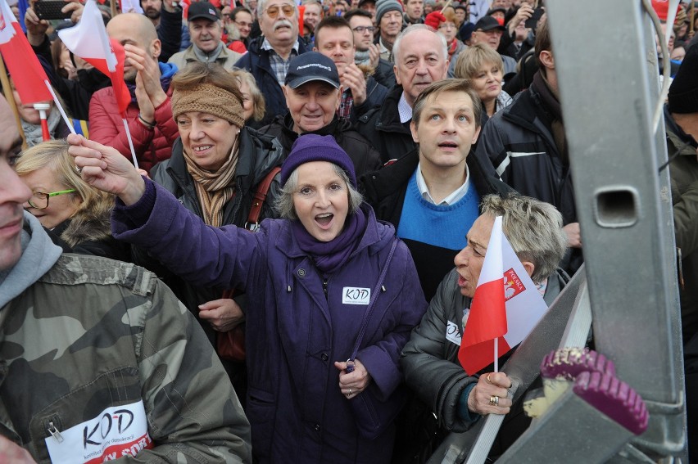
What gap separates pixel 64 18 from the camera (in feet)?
16.9

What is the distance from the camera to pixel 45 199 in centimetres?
255

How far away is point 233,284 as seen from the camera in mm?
2484

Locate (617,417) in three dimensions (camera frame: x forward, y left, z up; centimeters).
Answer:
(78, -38, -26)

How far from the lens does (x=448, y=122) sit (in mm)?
3025

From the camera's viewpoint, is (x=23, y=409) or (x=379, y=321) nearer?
(x=23, y=409)

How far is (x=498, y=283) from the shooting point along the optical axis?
1610 mm

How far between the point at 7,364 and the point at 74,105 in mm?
4406

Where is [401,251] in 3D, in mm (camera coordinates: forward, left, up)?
(2625, -246, -93)

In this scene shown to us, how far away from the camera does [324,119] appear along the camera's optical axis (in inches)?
148

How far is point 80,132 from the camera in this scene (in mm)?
4129

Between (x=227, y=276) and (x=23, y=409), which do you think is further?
(x=227, y=276)

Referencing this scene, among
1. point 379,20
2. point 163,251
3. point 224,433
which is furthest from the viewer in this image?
point 379,20

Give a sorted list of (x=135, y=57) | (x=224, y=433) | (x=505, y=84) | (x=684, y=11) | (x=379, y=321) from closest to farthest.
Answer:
(x=224, y=433) → (x=379, y=321) → (x=135, y=57) → (x=505, y=84) → (x=684, y=11)

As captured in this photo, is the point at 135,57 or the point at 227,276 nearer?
the point at 227,276

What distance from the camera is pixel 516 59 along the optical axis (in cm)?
815

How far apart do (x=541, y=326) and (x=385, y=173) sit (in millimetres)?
1902

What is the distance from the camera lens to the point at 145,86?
3.32 m

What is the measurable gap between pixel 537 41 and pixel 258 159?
2.07 meters

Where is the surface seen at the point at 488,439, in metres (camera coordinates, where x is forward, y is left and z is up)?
(1.48, -0.37, -0.56)

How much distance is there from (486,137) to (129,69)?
2636 millimetres

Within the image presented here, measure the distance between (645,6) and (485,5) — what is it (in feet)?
37.9

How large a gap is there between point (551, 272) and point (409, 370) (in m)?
0.73
